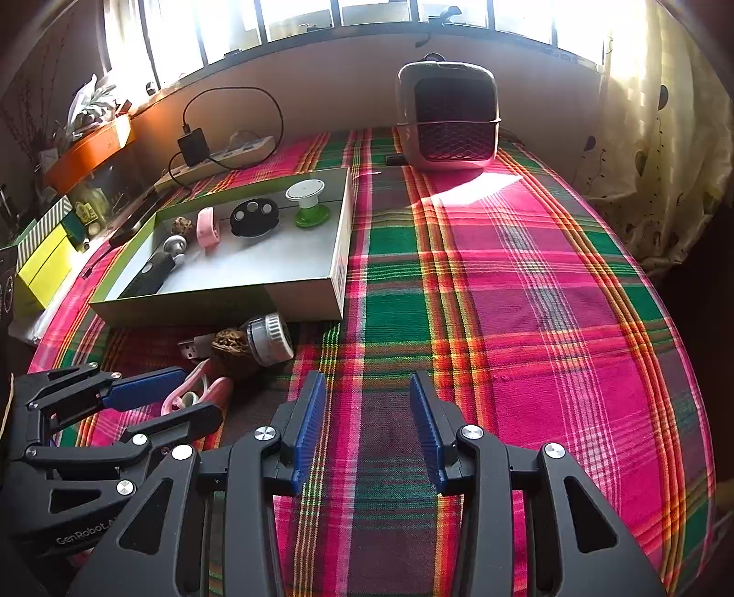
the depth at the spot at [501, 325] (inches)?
~6.1 in
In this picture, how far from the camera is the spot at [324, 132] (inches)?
~18.6 in
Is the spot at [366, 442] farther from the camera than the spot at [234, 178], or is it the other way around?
The spot at [234, 178]
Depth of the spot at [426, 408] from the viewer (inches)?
~3.7 in
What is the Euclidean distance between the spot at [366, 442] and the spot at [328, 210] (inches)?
~7.7 in
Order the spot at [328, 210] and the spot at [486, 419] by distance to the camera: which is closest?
The spot at [486, 419]
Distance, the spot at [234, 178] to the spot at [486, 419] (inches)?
~17.2 in
